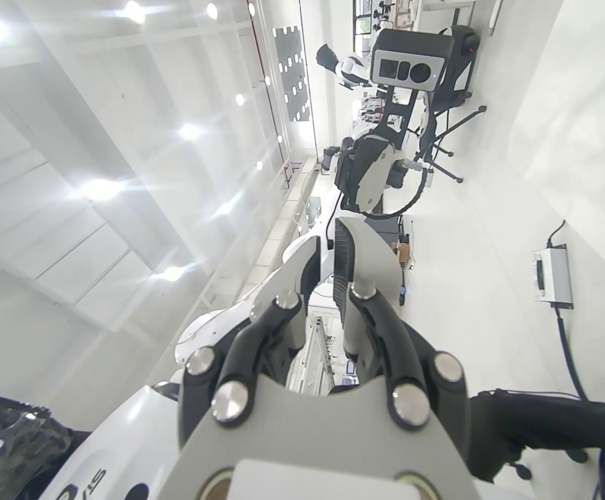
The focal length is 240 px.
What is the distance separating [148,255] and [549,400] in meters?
4.56

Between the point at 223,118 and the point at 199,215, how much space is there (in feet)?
6.70

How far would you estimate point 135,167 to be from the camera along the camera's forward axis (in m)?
3.54

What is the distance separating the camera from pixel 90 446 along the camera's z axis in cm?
37.5

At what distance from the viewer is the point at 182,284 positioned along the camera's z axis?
4429mm

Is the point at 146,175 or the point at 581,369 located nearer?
the point at 581,369

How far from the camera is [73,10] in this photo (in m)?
2.80

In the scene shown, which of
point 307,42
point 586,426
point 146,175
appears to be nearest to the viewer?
point 586,426

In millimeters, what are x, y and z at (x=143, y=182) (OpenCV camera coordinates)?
(-2326, -1012, 3655)

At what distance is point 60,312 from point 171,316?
1.35m

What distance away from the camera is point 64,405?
3.25 meters

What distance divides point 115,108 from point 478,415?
4608 mm

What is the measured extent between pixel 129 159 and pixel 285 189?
390.8cm

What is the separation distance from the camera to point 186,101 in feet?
13.30

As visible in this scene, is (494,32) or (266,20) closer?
(494,32)

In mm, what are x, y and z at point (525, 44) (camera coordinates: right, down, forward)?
(1398, -1288, 1275)

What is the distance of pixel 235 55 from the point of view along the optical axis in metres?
4.72

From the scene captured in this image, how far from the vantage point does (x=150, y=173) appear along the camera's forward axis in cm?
372.3

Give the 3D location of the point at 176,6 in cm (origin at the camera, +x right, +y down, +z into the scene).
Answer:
(-198.6, -390.4, 371.9)

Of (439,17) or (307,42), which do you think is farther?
(307,42)

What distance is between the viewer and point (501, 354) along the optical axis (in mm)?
1434

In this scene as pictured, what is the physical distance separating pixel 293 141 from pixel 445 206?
215.55 inches

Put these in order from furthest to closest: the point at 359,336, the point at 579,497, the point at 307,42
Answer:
the point at 307,42, the point at 579,497, the point at 359,336
